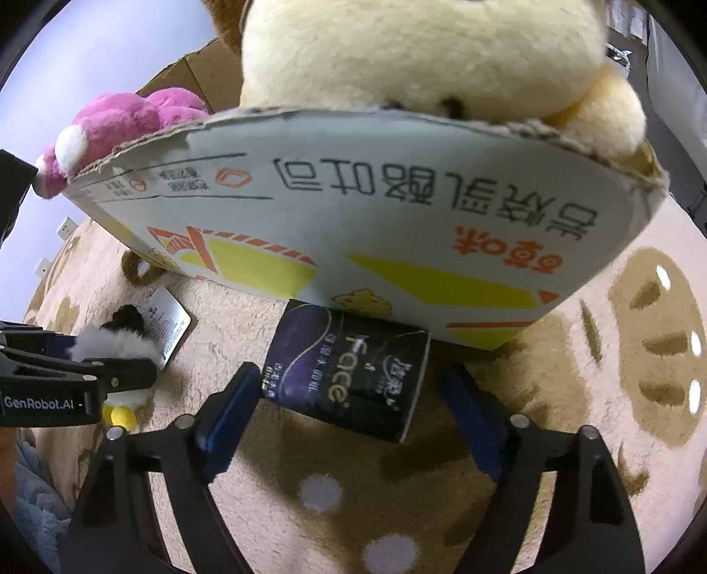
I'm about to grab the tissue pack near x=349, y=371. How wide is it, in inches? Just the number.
1.8
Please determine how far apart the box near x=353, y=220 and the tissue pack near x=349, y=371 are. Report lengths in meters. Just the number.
0.064
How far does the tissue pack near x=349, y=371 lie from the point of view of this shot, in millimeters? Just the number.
101
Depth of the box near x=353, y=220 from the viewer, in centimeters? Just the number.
5.5
